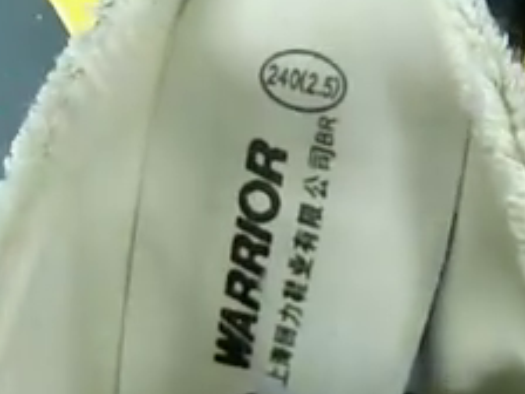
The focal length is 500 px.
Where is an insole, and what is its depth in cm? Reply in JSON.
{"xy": [305, 137], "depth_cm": 9.6}
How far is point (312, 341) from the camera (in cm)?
10.2
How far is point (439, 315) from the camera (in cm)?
9.7
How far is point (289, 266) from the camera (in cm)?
10.1
